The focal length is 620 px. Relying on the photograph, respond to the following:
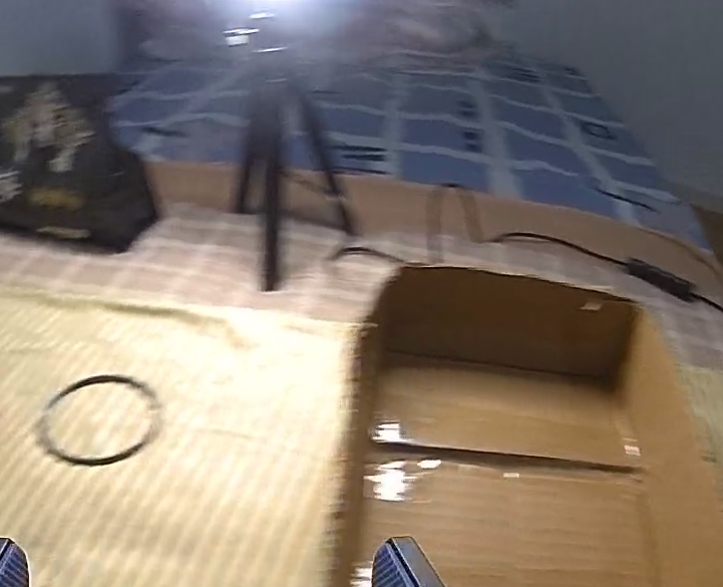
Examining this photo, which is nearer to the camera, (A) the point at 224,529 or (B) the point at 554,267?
(A) the point at 224,529

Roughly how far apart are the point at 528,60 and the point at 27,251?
4.242 feet

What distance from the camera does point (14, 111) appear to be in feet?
1.509

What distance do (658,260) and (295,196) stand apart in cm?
36.1

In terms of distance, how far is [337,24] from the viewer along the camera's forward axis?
1112mm

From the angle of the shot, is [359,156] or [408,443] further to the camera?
[359,156]

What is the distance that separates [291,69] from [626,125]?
33.00 inches

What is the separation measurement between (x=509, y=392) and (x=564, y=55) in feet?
4.653

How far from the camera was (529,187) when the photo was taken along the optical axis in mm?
704

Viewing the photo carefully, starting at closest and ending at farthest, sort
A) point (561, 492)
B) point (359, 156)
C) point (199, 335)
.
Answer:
1. point (561, 492)
2. point (199, 335)
3. point (359, 156)

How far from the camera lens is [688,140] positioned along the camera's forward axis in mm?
1570

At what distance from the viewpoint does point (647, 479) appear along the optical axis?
1.000 ft

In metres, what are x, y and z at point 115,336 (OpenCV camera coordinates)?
(-0.160, 0.027, 0.382)

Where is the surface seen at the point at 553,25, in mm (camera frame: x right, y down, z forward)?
(535, -700, 1469)

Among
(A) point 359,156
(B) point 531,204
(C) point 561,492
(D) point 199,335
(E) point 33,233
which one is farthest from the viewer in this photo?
(A) point 359,156

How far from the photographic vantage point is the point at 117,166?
45.9cm

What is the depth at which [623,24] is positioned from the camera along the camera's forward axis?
4.717 ft

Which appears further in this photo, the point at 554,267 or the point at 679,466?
the point at 554,267

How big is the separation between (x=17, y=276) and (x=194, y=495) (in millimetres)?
275

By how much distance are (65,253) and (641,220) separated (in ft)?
1.993

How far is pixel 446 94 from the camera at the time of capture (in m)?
1.025

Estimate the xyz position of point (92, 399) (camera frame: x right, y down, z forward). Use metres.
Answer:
(-0.156, 0.061, 0.333)

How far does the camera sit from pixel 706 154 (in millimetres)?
1578
